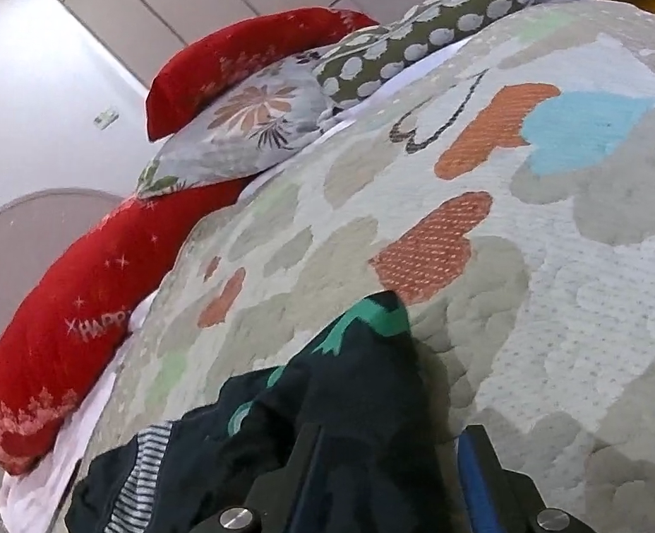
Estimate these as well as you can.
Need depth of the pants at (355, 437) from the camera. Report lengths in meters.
0.148 meters
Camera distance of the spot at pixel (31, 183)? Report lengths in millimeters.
1665 millimeters
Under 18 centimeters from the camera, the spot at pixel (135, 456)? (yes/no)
No
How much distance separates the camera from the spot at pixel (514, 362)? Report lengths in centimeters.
16.3 centimeters
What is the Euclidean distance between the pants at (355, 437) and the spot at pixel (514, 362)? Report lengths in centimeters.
7.3 centimeters
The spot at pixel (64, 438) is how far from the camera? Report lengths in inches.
30.9 inches
